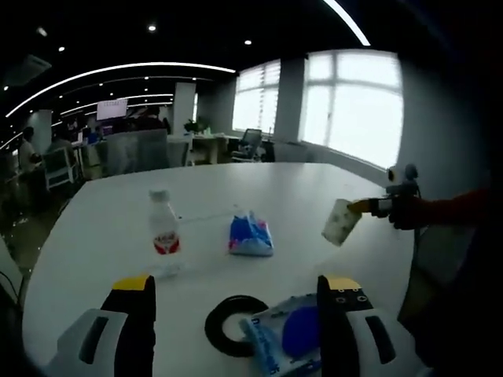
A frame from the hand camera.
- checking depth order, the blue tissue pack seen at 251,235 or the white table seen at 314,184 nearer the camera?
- The blue tissue pack.
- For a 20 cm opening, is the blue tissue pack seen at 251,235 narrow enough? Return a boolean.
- True
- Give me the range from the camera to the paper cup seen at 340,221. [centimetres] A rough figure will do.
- 31 cm.
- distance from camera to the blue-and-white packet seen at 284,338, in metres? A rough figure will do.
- 0.18 m.
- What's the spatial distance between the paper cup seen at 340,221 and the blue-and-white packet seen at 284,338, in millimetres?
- 250 mm.
